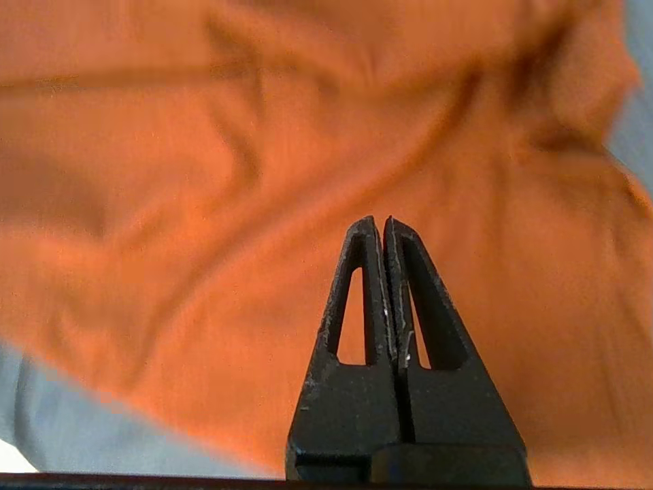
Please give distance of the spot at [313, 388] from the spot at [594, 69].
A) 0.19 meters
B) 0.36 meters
A)
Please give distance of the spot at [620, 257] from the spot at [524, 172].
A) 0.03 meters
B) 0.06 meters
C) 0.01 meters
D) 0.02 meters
B)
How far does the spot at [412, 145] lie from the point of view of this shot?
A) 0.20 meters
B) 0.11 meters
A)
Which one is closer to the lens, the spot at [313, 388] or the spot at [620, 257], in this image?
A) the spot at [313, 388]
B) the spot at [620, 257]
A)
